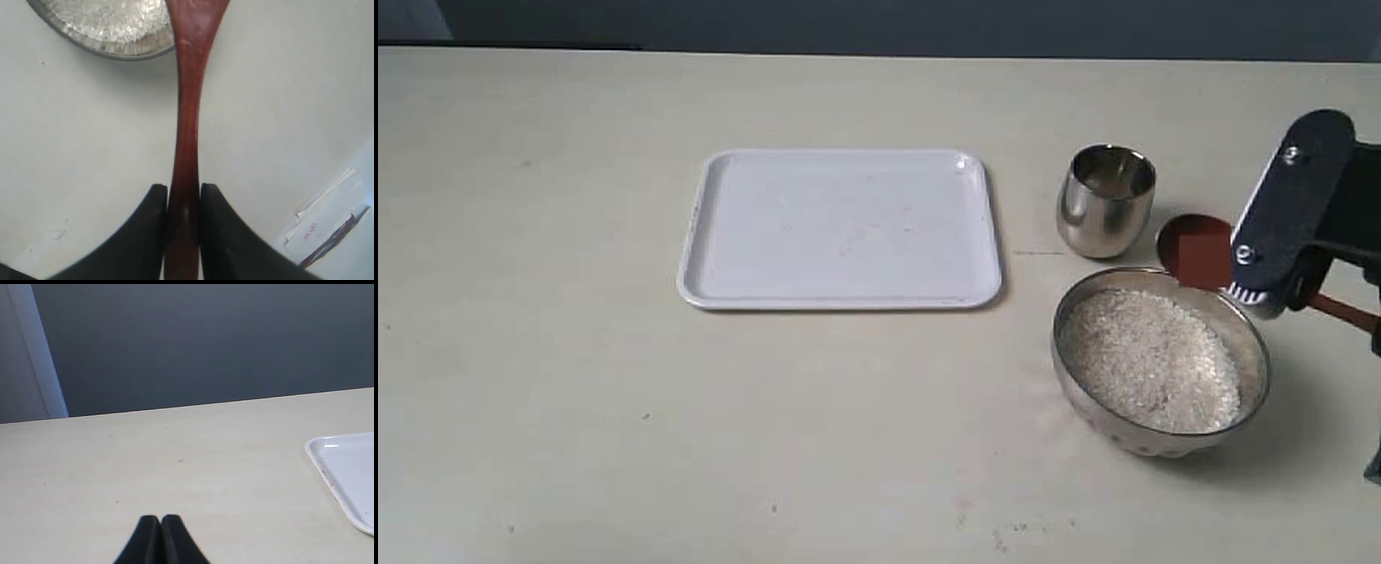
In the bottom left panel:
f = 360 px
the tray at (365, 480) side relative to gripper (left/right) = right
end effector to the tray at (365, 480) axial = 29.4 centimeters
